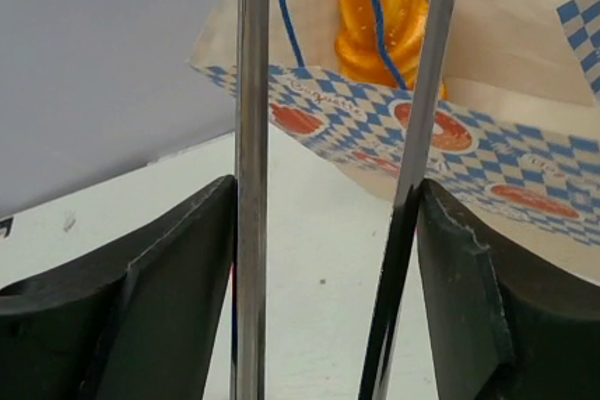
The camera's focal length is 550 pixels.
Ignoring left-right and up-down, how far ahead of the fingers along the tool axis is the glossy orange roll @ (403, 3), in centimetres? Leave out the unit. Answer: 28.3
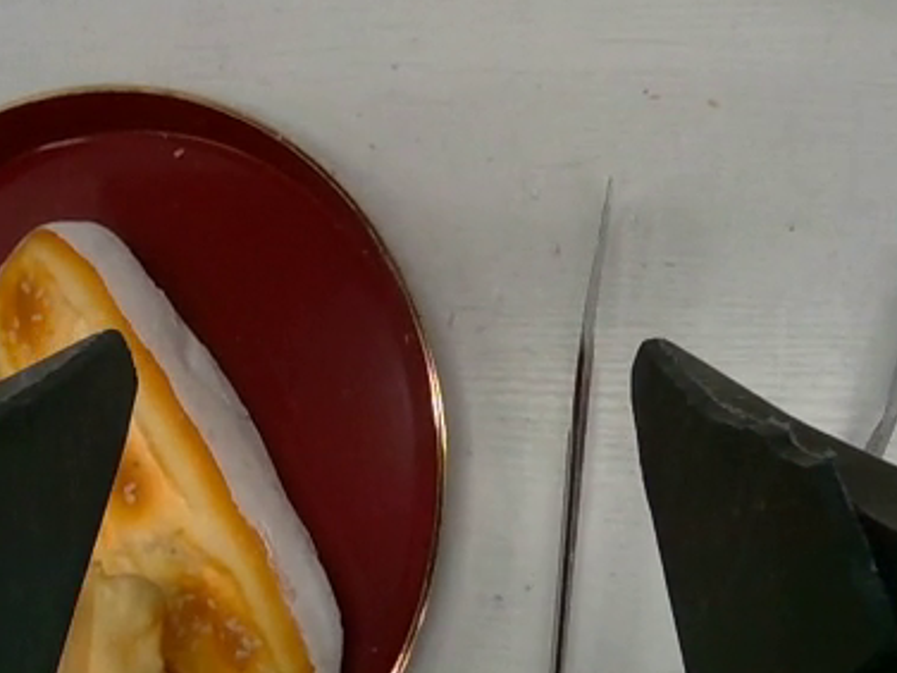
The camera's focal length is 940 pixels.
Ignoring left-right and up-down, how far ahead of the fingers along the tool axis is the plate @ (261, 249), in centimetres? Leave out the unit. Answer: 15.4
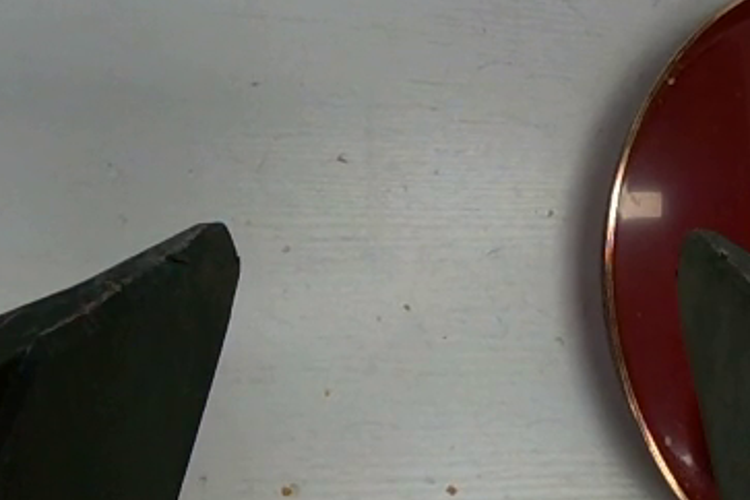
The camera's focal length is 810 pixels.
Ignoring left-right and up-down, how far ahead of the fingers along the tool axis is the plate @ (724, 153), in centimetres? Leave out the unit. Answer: 16.5
